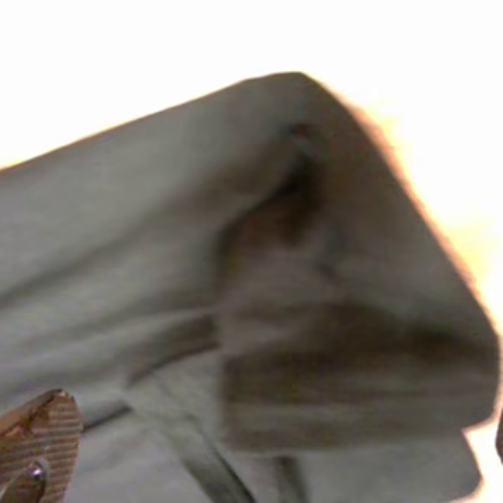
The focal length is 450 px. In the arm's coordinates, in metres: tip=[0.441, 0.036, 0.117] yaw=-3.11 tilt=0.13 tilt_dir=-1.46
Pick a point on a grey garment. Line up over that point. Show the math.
Grey garment: pixel (194, 273)
Where the gripper would land: (291, 249)
Gap right in the picture ≈ -0.045 m
Gap up in the picture ≈ -0.014 m
Picture right, in the arm's axes = (cos(yaw), sin(yaw)) = (cos(-3.11), sin(-3.11)) = (-1.000, -0.032)
Picture up, in the arm's axes = (-sin(yaw), cos(yaw)) = (0.032, -1.000)
Move = gap right · picture right + gap up · picture up = -0.045 · (-1.000, -0.032) + (-0.014) · (0.032, -1.000) = (0.045, 0.015) m
New position = tip + move = (0.441, 0.036) + (0.045, 0.015) = (0.486, 0.051) m
Length of the move = √(0.045² + 0.015²) = 0.047 m
Lined up before the move (within 0.02 m)? 0.047 ≥ 0.02, so no
